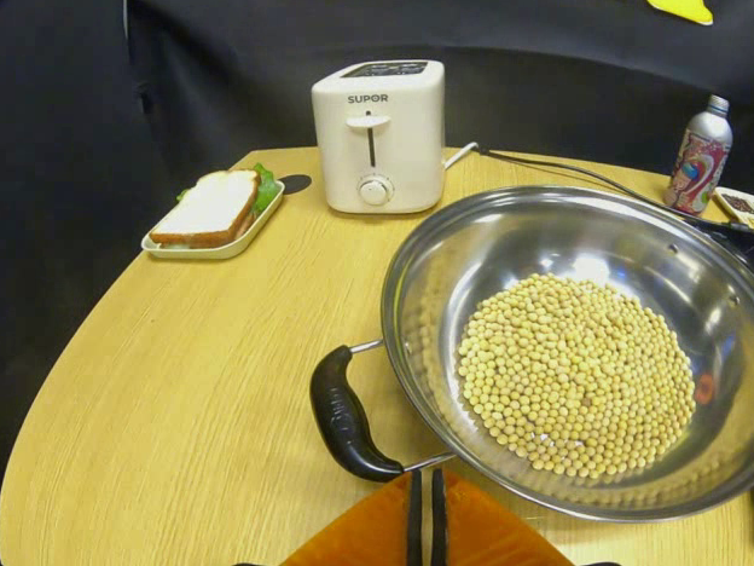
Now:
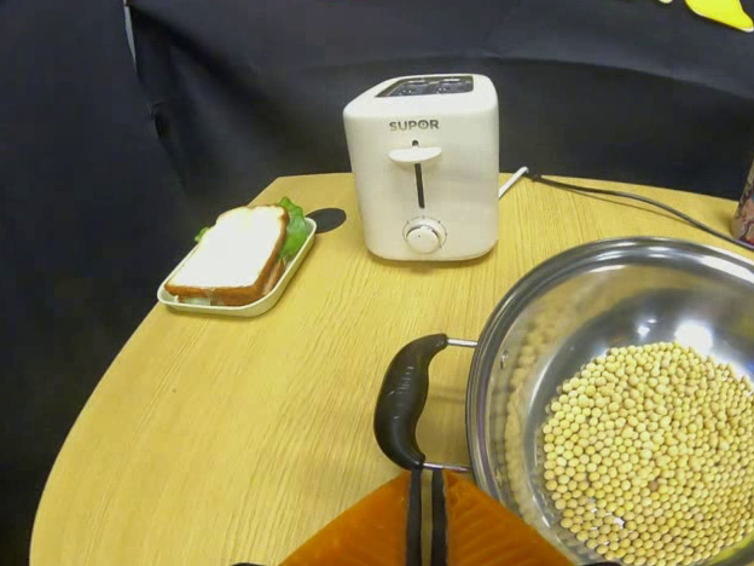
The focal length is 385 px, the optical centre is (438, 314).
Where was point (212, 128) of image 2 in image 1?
[194, 106]
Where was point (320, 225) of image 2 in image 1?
[288, 187]
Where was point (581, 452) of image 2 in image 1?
[497, 357]
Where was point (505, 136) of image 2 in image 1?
[452, 111]
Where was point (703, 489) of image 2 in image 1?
[617, 399]
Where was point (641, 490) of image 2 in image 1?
[553, 393]
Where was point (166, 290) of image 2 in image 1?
[150, 239]
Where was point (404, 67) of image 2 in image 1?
[370, 54]
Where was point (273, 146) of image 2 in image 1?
[249, 123]
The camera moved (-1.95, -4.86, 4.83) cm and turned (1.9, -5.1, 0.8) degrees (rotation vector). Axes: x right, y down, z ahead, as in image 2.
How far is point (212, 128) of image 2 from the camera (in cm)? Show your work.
Same point in image 1: (194, 106)
Lens distortion: too large to triangulate
Estimated depth ≈ 48.3 cm
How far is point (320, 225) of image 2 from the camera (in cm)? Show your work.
Same point in image 1: (288, 187)
Lens distortion: too large to triangulate
Estimated depth ≈ 40.0 cm
